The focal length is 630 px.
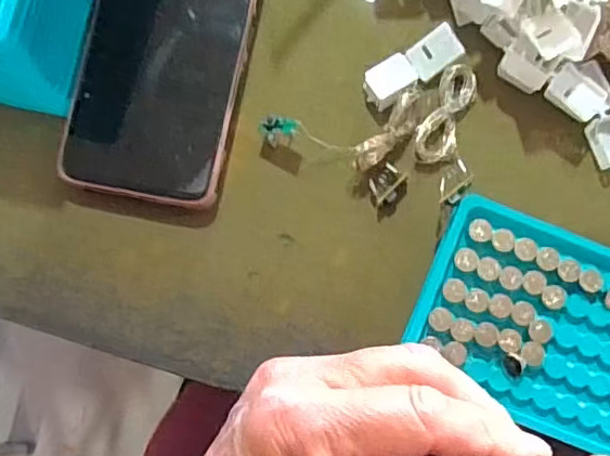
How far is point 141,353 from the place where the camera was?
322mm

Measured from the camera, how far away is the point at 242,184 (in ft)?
1.108

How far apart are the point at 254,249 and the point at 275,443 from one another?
15.6 cm

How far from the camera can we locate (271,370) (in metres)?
0.211

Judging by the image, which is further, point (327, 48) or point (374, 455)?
point (327, 48)

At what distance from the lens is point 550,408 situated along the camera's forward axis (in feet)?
0.913

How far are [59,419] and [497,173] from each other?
902 mm

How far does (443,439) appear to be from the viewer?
18.6 centimetres

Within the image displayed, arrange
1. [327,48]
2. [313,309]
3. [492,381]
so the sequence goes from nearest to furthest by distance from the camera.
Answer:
1. [492,381]
2. [313,309]
3. [327,48]

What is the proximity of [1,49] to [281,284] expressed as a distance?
0.503 feet

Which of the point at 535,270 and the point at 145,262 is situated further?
the point at 145,262

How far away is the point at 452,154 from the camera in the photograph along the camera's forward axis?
326 mm

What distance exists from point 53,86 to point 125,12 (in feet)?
0.273

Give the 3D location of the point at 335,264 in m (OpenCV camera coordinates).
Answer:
(0.016, 0.020, 0.326)

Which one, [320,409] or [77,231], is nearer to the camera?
[320,409]

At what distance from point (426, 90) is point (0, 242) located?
0.749ft

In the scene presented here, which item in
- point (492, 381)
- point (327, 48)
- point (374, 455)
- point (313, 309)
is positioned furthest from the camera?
point (327, 48)

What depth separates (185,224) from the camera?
33.7cm

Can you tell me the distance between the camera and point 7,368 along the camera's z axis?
104.3cm

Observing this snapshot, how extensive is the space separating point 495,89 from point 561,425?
179mm

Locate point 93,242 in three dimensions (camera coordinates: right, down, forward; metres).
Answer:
(-0.104, 0.009, 0.338)

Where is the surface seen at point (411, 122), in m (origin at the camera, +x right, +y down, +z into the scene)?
(0.056, -0.054, 0.332)

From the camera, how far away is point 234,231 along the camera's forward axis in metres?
0.333
